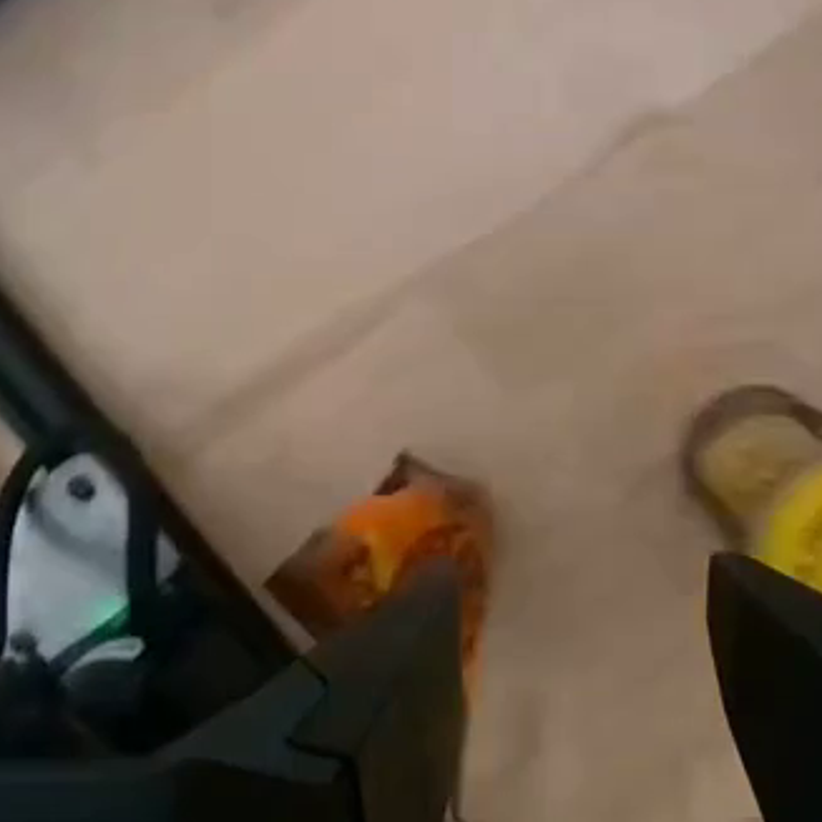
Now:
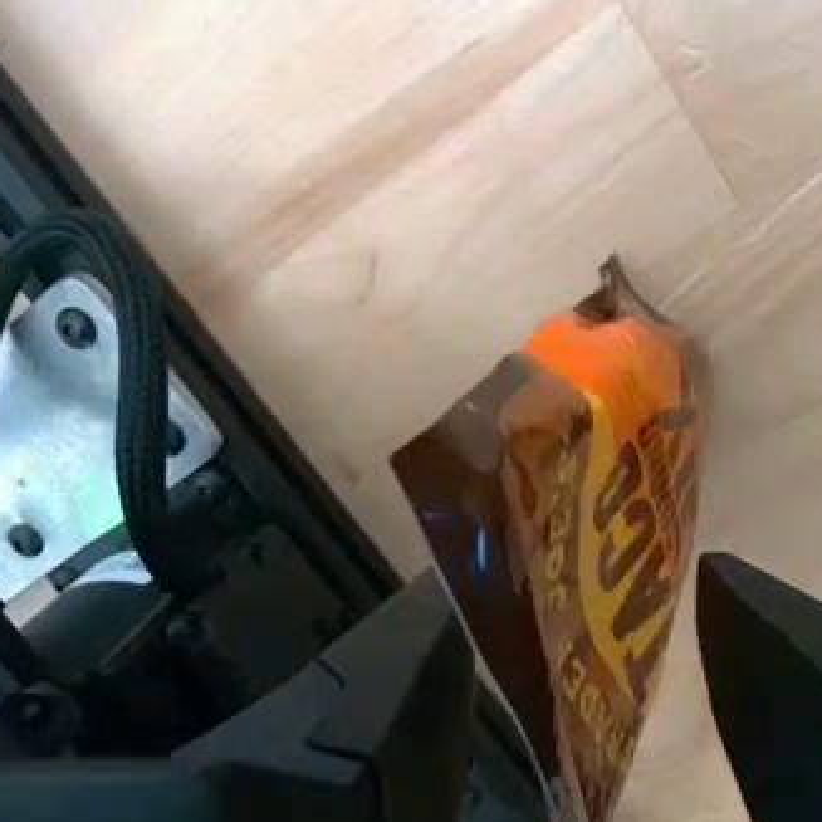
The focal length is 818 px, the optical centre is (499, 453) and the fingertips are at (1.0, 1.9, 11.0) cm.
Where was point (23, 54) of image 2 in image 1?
[51, 309]
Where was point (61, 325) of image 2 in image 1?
[70, 487]
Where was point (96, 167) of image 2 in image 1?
[93, 380]
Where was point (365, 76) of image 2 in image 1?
[276, 327]
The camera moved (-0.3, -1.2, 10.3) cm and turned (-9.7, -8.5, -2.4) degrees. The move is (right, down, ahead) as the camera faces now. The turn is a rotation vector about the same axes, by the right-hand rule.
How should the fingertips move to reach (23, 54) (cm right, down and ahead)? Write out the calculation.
Same point in image 1: (51, 309)
Lens distortion: small
With the camera's turn undone = (51, 309) rotated by (9.7, 8.5, 2.4) degrees = (191, 159)
Parallax in x = 191 − 23 = 168 px
Pixels from centre = 191 − 499 = -308 px
Depth = (focal length × move right − pixels from centre × move ahead) / parallax = (818 × (-0.3) − (-308) × 10.3) / 168 = (-245.4 − (-3172.4)) / 168 = 2927 / 168 = 17.4 cm
Right of the camera ≈ -10.3 cm
Down from the camera ≈ -8.6 cm
Offset = (right, down, depth) − fingertips = (-10.3, -8.6, 17.4) − (1.0, 1.9, 11.0) = (-11.3, -10.5, 6.4) cm
If I closed now, would that point be between the fingertips? no
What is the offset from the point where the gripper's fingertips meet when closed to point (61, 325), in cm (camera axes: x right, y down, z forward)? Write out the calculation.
Same point in image 1: (70, 487)
Lens distortion: small
With the camera's turn undone = (70, 487) rotated by (9.7, 8.5, 2.4) degrees = (214, 335)
Parallax in x = 214 − 61 = 153 px
Pixels from centre = 214 − 499 = -285 px
Depth = (focal length × move right − pixels from centre × move ahead) / parallax = (818 × (-0.3) − (-285) × 10.3) / 153 = (-245.4 − (-2935.5)) / 153 = 2690.1 / 153 = 17.6 cm
Right of the camera = (x − centre x) × depth / focal length = (61 − 499) × 17.6 / 818 = -9.4 cm
Down from the camera = (y − centre y) × depth / focal length = (325 − 453) × 17.6 / 818 = -2.8 cm
Offset = (right, down, depth) − fingertips = (-9.4, -2.8, 17.6) − (1.0, 1.9, 11.0) = (-10.4, -4.7, 6.6) cm
If I closed now, would that point be between the fingertips? no
